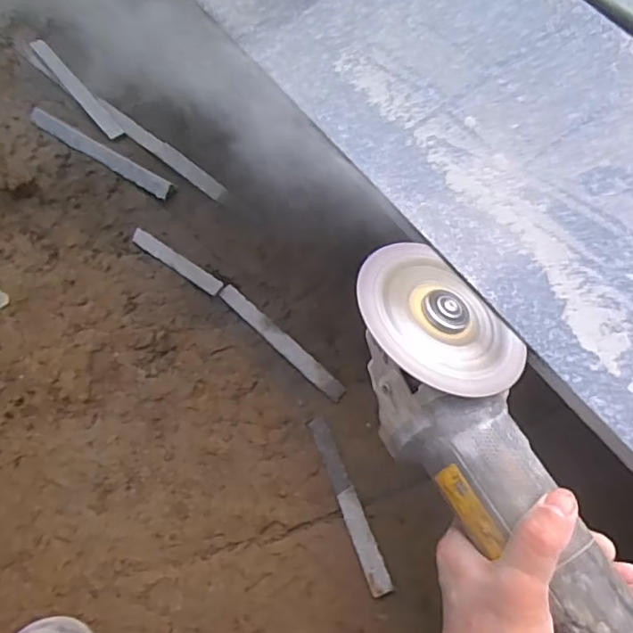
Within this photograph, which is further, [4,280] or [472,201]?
[4,280]

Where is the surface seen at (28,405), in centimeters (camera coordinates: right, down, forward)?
(-29.6, 9.1, 58.1)

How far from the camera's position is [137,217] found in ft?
2.091

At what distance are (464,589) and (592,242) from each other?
0.220 metres

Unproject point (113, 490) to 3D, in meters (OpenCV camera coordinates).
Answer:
(-0.202, 0.173, 0.563)

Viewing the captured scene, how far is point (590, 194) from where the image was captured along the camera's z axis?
36.4 cm

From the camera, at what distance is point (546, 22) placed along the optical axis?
408 mm

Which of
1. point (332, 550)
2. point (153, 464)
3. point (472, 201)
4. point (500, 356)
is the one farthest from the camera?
point (153, 464)

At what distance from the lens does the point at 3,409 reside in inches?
23.01

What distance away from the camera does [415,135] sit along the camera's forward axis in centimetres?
38.9

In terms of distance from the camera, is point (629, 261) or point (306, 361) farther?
point (306, 361)

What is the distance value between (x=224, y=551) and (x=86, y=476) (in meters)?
0.158

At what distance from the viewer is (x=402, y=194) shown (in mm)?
375

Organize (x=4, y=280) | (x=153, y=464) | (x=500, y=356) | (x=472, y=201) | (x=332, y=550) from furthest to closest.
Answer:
1. (x=4, y=280)
2. (x=153, y=464)
3. (x=332, y=550)
4. (x=472, y=201)
5. (x=500, y=356)

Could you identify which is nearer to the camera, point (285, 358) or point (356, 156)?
point (356, 156)

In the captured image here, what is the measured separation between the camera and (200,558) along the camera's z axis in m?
0.531

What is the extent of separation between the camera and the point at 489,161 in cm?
37.8

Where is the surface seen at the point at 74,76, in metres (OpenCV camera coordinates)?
(-0.302, -0.299, 0.705)

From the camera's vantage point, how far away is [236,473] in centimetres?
55.5

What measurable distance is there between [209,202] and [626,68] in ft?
1.381

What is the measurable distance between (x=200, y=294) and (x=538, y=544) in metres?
0.437

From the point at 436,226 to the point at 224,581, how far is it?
377 millimetres

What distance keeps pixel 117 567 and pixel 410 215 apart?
0.428 metres
